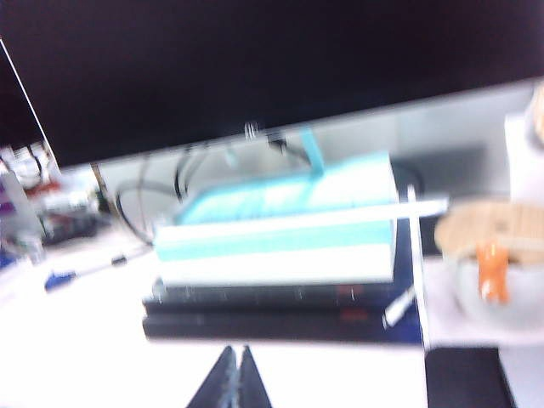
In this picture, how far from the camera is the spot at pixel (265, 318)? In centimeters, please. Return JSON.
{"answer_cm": 37.8}

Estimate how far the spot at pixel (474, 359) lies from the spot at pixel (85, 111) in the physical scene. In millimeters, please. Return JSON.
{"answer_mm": 460}

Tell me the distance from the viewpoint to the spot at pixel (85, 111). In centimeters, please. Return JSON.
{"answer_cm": 44.1}

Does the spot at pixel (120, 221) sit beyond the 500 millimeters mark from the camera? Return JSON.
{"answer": true}

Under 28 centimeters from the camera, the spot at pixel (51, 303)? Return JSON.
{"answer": false}

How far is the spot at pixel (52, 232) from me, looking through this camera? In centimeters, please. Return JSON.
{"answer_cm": 75.6}

